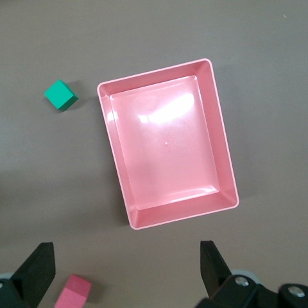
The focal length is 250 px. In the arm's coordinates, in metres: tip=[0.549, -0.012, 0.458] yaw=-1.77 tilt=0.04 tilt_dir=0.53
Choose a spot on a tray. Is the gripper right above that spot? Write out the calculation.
Tray: at (228, 179)
Where the gripper would land: (143, 163)
Offset right in the picture ~ 0.194 m
Offset up in the picture ~ -0.033 m
Picture right, in the arm's axes = (cos(yaw), sin(yaw)) = (cos(-1.77), sin(-1.77)) = (-0.198, -0.980)
Picture up, in the arm's axes = (-sin(yaw), cos(yaw)) = (0.980, -0.198)
Move = offset right * picture right + offset up * picture up = 0.194 * (-0.198, -0.980) + (-0.033) * (0.980, -0.198) = (-0.071, -0.184) m
Target = tip + move = (0.549, -0.012) + (-0.071, -0.184) = (0.478, -0.196) m
Distance to move = sqrt((-0.071)**2 + (-0.184)**2) = 0.197 m
Lined up (within 0.02 m)? 0.197 >= 0.02, so no
